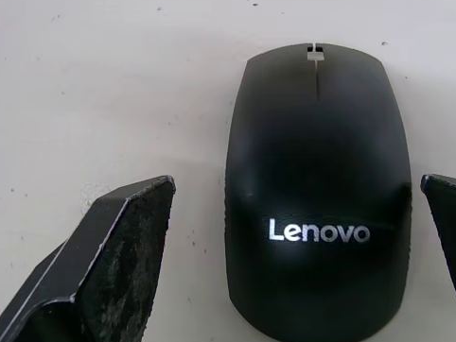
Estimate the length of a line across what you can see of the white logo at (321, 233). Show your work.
Real size ≈ 2.6 cm
Endpoints: (268, 229), (369, 237)
Apparent size = √((369 - 268)² + (237 - 229)²) = 101 px
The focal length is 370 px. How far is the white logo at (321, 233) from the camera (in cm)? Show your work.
Depth = focal length · real size / apparent size = 370 · 2.6 / 101 = 9.5 cm
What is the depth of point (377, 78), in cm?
13.0
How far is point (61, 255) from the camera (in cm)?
6.0
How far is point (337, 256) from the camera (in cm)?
9.4
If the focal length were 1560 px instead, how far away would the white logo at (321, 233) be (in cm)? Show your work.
Depth = focal length · real size / apparent size = 1560 · 2.6 / 101 = 40.2 cm
